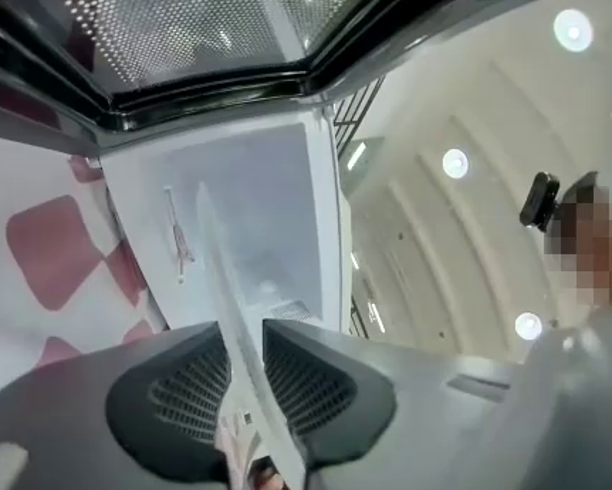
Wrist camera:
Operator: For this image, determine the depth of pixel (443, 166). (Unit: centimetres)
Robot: 337.6 centimetres.
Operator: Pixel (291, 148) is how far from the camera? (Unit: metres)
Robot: 0.213 metres, roughly.
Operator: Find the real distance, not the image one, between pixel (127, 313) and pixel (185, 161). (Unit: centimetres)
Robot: I get 16.5 centimetres.
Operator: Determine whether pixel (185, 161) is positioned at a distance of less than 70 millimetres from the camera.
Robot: No
